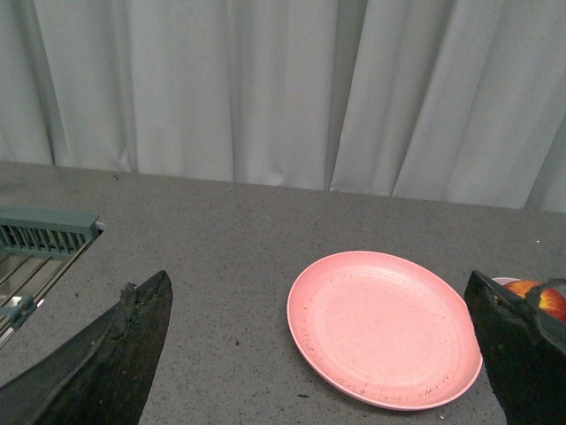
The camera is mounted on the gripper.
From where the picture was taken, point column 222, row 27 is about 58.8 cm away.
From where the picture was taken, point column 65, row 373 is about 6.3 cm away.
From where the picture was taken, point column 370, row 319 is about 44.2 cm away.
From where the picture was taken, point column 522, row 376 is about 7.8 cm away.
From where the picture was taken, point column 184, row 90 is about 65.2 cm away.
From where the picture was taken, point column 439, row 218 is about 66.5 cm away.
